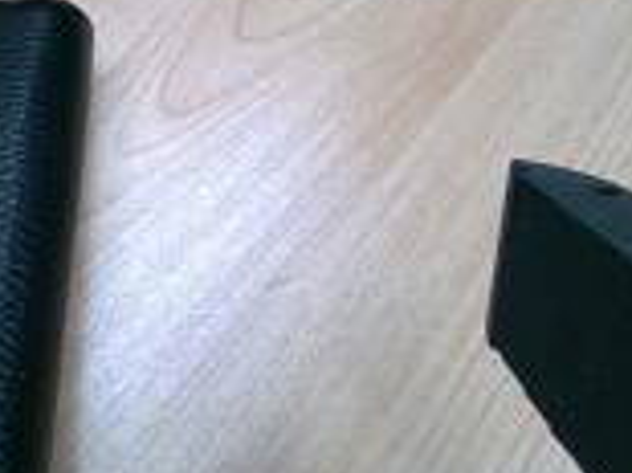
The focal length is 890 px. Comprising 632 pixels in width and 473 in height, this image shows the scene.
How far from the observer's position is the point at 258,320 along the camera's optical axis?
16.0 centimetres

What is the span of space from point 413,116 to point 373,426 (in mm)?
73

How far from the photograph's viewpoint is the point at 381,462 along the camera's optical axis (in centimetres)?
14.7

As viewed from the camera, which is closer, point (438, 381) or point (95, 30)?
point (438, 381)

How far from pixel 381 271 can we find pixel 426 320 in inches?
0.48

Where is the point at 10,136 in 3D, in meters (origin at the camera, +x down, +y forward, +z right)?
(-0.018, 0.158, -0.057)

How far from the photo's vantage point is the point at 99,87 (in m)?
0.192

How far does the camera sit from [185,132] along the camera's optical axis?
0.611ft

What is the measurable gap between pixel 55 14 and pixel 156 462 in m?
0.096

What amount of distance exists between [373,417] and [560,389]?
60 millimetres

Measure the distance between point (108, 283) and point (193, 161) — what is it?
0.035 m

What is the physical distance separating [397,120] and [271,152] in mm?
29

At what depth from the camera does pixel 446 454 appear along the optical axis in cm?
14.9

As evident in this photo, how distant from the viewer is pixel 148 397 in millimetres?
148

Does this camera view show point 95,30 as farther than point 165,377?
Yes

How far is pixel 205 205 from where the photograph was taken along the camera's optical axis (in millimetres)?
174

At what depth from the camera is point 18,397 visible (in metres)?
0.129

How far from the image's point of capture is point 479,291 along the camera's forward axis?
0.170m

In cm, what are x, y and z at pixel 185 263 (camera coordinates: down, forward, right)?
(0.5, 16.6, -2.5)

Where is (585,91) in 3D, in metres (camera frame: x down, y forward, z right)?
(-0.032, 0.205, 0.057)
